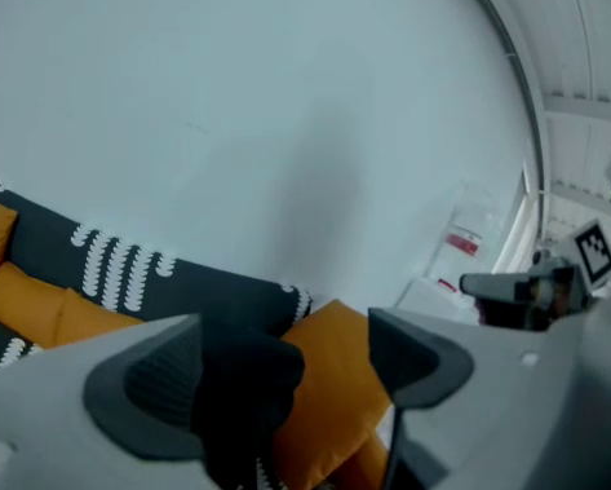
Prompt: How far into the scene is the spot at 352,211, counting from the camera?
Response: The camera is 710 millimeters from the spot at 352,211.

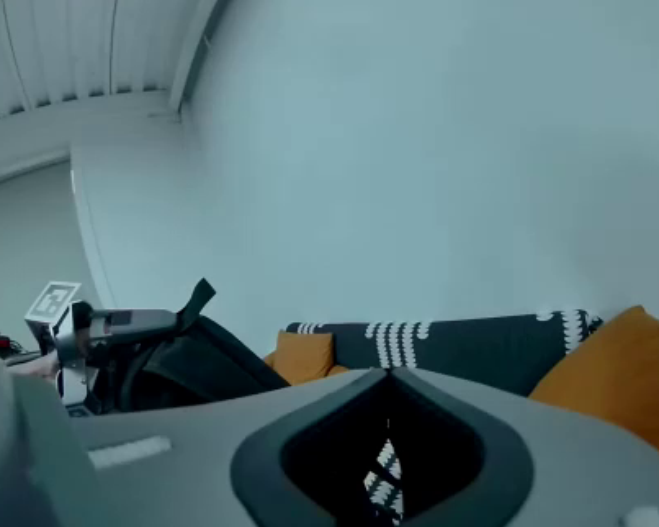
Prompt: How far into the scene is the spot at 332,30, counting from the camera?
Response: The camera is 740 millimeters from the spot at 332,30.

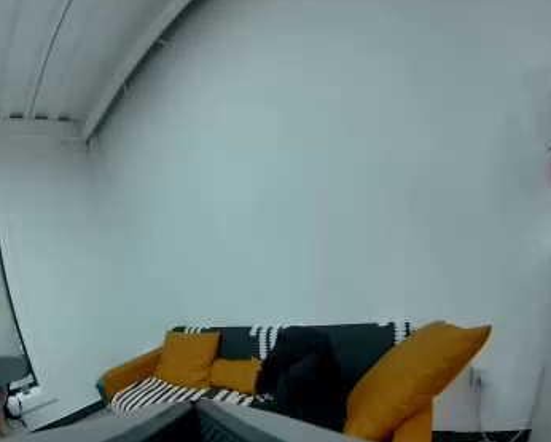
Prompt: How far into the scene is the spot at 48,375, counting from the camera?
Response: The camera is 1078 millimeters from the spot at 48,375.

